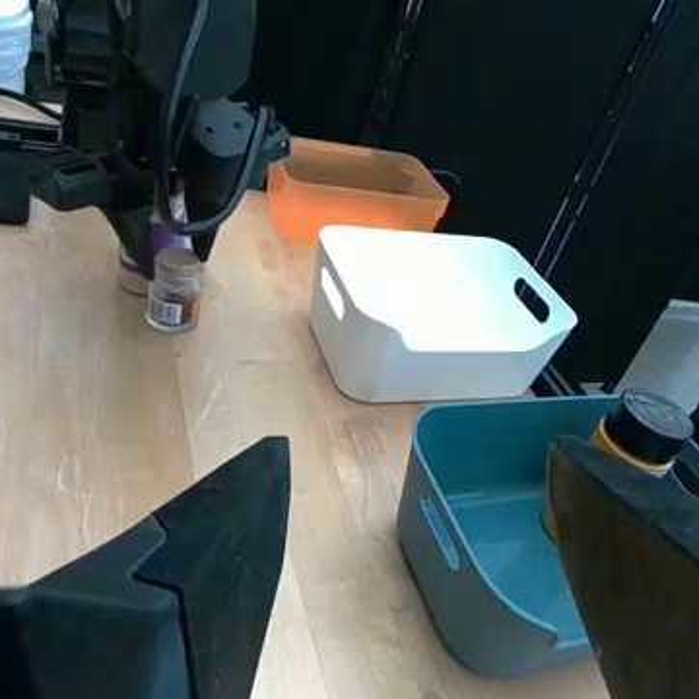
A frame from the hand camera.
If you kept only the pixel columns with index below width / 2, would the dark lid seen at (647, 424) still be visible?
Options: no | yes
no
Would a small pan to the left move the dark lid closer to the edge of the picture?
Options: no | yes
yes
